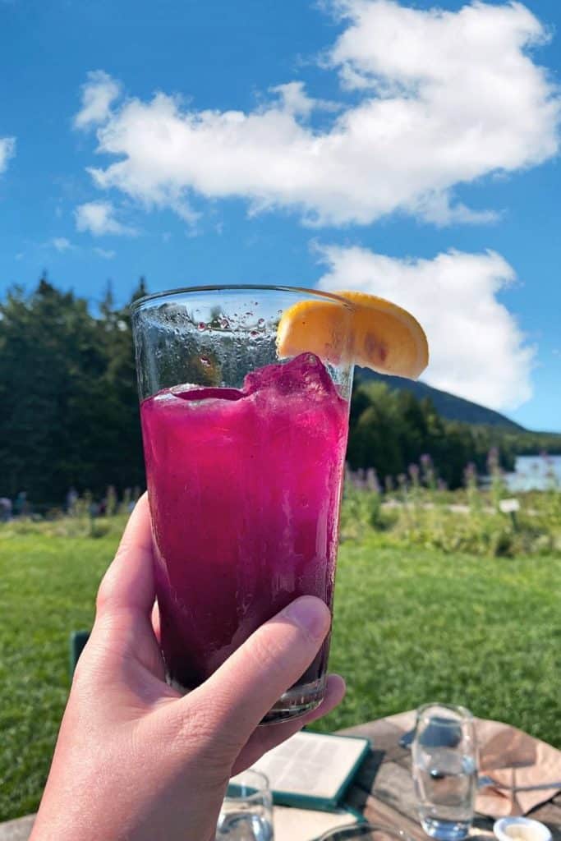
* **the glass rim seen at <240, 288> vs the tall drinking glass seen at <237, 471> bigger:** The tall drinking glass.
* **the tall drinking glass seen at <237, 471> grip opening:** 7 cm.
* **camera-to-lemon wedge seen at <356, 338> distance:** 47 cm.
